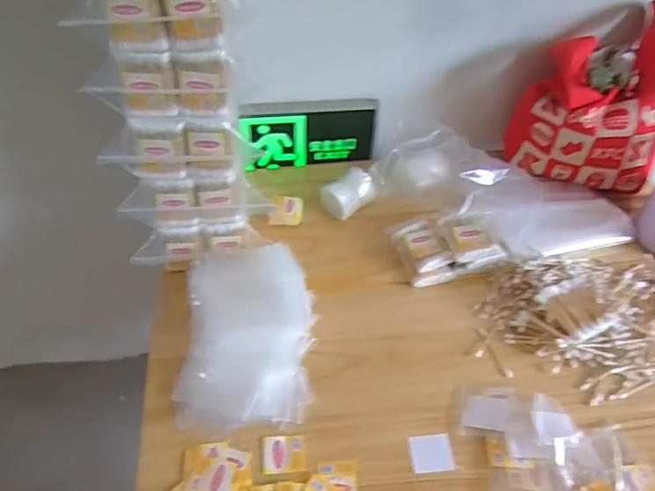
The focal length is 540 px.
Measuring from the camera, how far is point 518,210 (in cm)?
70.6

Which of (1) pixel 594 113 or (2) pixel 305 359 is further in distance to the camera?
(1) pixel 594 113

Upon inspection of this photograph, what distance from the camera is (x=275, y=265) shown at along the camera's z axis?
2.190 ft

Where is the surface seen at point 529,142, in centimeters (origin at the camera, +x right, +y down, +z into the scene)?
(31.2, -15.8, 83.3)

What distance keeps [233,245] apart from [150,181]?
13.2 centimetres

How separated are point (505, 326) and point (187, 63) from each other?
0.48 m

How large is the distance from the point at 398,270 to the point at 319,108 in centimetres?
29.1

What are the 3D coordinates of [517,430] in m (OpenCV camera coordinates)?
(0.198, 0.193, 0.562)

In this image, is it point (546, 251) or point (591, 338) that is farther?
point (546, 251)

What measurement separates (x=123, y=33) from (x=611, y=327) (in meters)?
0.63

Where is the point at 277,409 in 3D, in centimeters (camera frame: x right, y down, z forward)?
(-5.4, 17.8, 58.5)

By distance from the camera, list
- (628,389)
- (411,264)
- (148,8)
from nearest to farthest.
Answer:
(148,8) < (628,389) < (411,264)

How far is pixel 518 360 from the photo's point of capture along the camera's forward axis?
0.64m

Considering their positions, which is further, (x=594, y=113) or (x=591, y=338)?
(x=594, y=113)

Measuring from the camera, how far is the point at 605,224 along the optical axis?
77.8 cm

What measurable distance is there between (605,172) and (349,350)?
0.48 m

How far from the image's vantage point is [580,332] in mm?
622

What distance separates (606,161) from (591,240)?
12.4 centimetres

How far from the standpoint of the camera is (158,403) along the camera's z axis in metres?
0.61

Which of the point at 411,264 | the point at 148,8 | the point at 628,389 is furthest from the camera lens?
the point at 411,264

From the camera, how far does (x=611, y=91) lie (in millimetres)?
756

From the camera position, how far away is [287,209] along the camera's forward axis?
2.550 feet

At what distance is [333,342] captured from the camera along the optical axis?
0.66 metres
